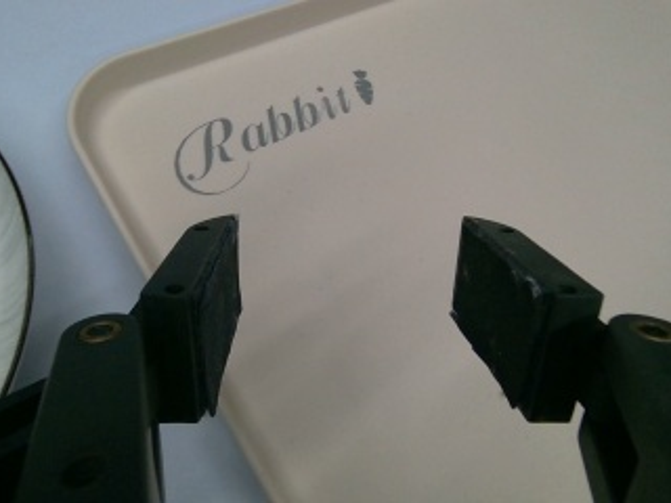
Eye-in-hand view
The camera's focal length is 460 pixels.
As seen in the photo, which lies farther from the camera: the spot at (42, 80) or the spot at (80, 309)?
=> The spot at (42, 80)
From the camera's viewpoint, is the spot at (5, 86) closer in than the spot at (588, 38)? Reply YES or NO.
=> YES
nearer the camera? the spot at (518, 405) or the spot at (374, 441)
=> The spot at (518, 405)
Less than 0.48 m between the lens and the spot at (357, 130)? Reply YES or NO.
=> YES
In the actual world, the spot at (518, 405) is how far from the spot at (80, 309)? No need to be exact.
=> 0.13 m
